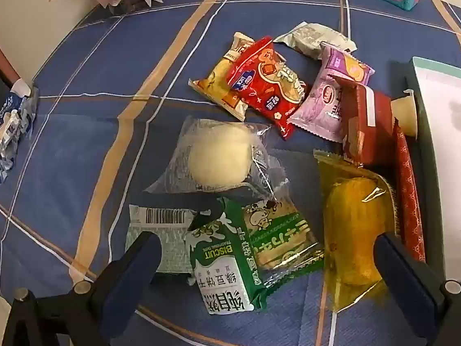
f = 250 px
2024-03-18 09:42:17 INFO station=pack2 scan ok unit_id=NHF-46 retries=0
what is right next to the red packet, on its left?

a yellow packet is just to the left of the red one.

What is the depth value of the snacks @ (267,94)?

~0.222 m

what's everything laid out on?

it's all on a dark blue cloth with tan and white stripes.

I'm wondering whether the snacks @ (267,94) is less wide than 0.11 m.

Yep

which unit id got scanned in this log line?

NHF-46

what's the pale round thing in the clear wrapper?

looks like a bun or round bread

